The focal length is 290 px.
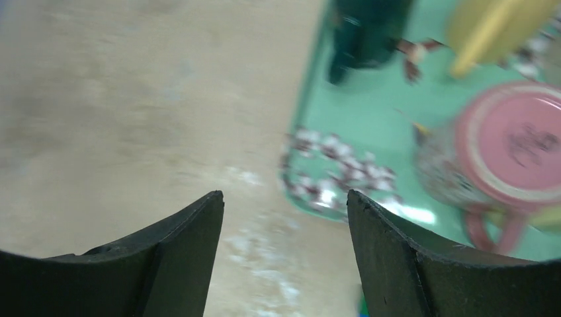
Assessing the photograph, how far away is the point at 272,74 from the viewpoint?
352 mm

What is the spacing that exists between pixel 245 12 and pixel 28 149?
36.1 cm

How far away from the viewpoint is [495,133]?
18.8 centimetres

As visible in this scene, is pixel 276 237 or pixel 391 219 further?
pixel 276 237

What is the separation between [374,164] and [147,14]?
1.212 ft

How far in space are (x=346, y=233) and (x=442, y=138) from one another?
14.1 centimetres

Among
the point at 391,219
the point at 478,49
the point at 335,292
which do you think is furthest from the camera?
the point at 335,292

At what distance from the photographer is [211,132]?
0.356 meters

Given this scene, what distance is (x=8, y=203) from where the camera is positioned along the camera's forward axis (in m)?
0.394

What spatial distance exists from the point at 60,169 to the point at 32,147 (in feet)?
0.198

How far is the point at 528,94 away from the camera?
0.187 m

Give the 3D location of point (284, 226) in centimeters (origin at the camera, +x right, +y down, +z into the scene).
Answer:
(-0.1, 7.2, 32.3)

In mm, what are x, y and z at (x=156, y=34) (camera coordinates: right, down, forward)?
(-178, -177, 392)

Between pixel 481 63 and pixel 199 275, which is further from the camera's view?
pixel 481 63

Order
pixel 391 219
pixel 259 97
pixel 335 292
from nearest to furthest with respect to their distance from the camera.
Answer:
pixel 391 219, pixel 335 292, pixel 259 97

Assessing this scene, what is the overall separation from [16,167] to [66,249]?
14.7cm

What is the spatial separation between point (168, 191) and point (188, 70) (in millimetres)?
159

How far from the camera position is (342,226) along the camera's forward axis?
1.023 feet

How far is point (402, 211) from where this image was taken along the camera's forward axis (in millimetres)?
299

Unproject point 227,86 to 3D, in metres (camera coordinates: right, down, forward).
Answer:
(-0.073, -0.096, 0.361)

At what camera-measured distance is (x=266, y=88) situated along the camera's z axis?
35.1 cm

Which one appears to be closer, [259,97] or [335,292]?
[335,292]

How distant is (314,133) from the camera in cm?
32.8
